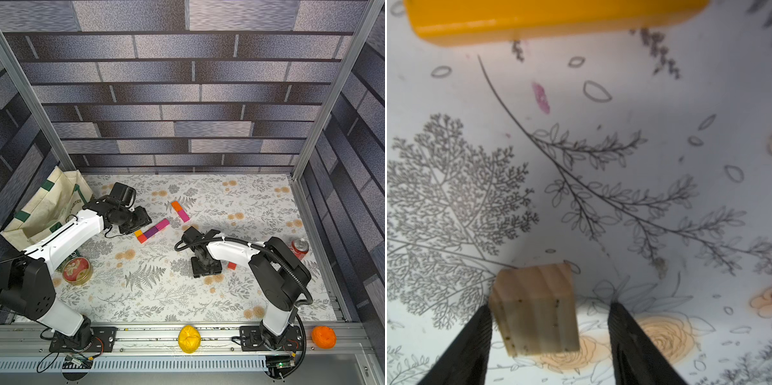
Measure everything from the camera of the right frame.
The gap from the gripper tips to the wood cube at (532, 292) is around 0.9 in.
